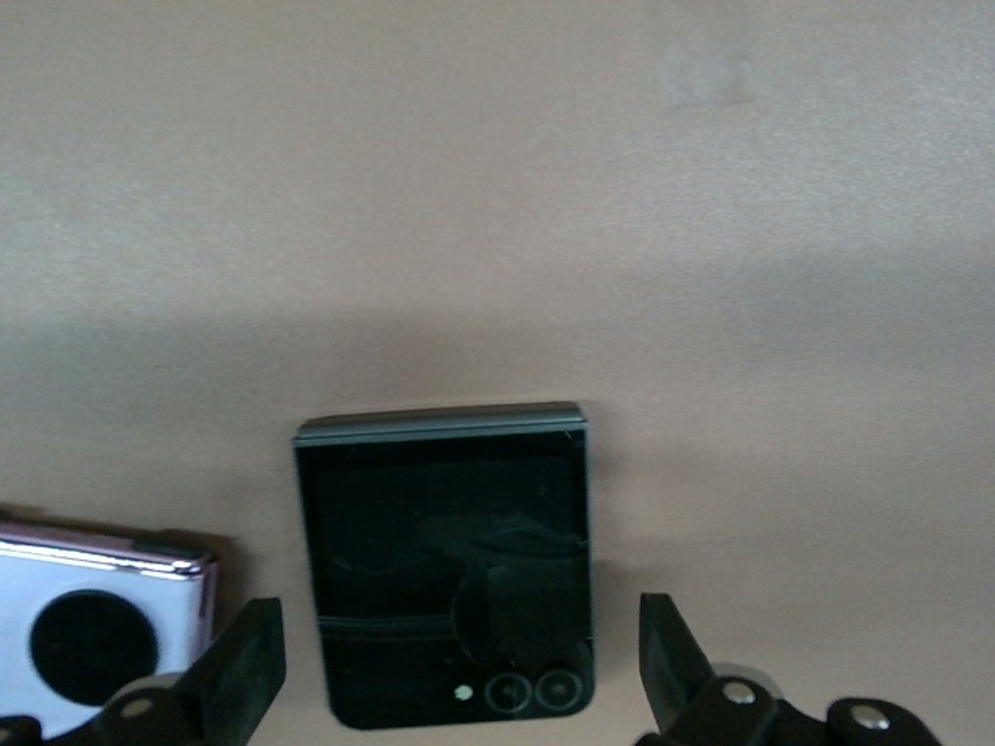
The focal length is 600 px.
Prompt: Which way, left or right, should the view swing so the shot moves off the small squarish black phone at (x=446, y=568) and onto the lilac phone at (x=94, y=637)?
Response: Left.

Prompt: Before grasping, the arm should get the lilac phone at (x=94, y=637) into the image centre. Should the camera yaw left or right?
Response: Left.

